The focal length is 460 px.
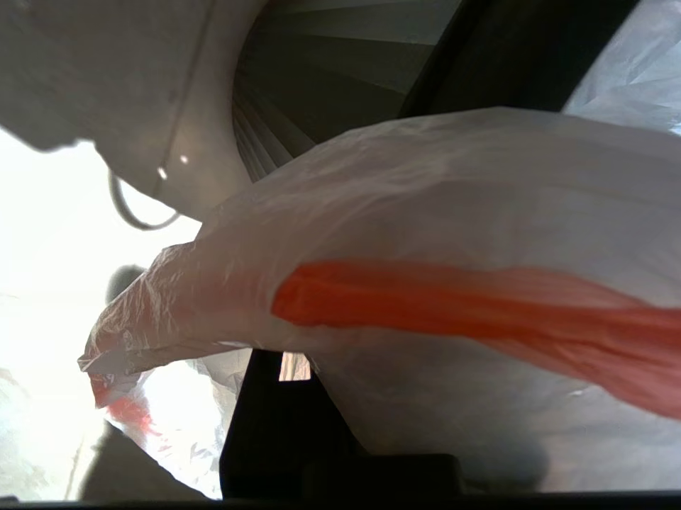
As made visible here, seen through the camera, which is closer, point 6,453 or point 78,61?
point 78,61

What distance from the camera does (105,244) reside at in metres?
0.355

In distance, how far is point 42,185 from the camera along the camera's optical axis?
0.320 m

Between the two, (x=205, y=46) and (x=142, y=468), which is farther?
(x=142, y=468)

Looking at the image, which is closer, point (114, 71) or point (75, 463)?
point (114, 71)

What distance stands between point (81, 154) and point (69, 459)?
12.61 inches

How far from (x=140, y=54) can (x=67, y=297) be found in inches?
8.12

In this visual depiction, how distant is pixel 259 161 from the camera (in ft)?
1.190

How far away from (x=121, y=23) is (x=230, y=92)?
8.1cm

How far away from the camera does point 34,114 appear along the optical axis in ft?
0.976

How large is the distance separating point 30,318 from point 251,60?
0.916 ft

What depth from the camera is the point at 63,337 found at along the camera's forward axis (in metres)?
0.383

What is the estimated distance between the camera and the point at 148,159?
33.5cm

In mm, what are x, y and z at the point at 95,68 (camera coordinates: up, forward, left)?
(126, 296, 165)

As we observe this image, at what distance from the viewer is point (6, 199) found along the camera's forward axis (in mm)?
318

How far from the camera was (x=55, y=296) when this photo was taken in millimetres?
363

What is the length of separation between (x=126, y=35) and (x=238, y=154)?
10.9cm

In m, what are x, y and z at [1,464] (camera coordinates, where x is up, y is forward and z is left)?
(-0.207, 0.421, 0.333)

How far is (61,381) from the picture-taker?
0.402 metres

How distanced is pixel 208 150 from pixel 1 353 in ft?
0.840

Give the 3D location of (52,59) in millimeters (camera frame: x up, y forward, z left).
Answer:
(128, 287, 189)
